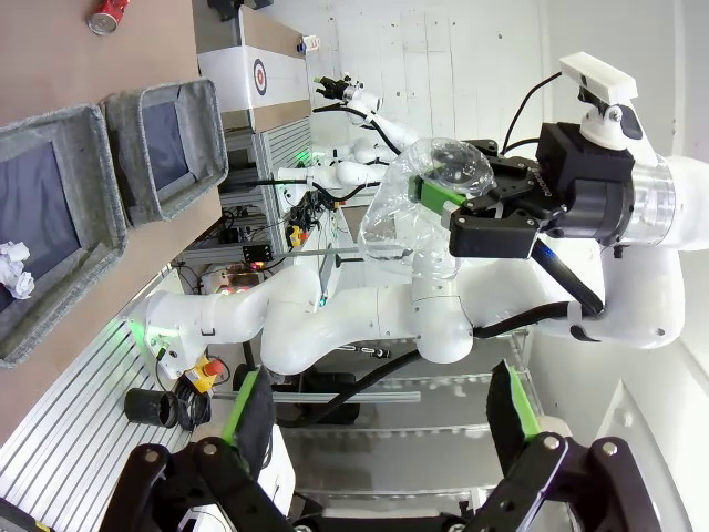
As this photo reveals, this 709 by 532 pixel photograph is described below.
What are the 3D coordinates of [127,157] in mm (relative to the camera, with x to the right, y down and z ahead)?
(-356, -176, 530)

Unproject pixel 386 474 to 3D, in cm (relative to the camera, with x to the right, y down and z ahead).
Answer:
(20.7, 159.6, 289.5)

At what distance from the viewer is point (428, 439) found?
3131mm

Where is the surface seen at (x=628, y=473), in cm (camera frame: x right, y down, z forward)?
(6.8, 5.1, 7.7)

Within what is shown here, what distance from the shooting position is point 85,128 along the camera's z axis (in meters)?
0.423

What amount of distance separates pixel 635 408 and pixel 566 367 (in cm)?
108.4

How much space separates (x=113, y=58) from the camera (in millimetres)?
513

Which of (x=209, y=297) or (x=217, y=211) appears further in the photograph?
(x=217, y=211)

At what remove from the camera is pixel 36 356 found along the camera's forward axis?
15.02 inches

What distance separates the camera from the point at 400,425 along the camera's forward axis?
333.7 cm

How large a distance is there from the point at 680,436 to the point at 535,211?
193.3 cm

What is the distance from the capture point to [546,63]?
2.783 metres

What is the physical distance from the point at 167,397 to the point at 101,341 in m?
0.192

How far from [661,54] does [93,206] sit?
229.6cm

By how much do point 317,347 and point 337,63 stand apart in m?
2.885

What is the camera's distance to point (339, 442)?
327.3 cm

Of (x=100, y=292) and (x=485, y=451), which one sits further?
(x=485, y=451)

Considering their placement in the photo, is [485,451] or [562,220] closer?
[562,220]

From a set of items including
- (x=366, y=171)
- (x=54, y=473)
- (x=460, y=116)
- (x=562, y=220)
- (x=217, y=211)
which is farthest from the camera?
(x=460, y=116)

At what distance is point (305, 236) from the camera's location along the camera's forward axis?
2104 mm

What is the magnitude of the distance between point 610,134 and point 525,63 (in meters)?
3.254

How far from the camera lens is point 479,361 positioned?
3941 millimetres

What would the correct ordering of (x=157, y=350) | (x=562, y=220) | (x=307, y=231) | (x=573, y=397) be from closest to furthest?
(x=562, y=220), (x=157, y=350), (x=307, y=231), (x=573, y=397)
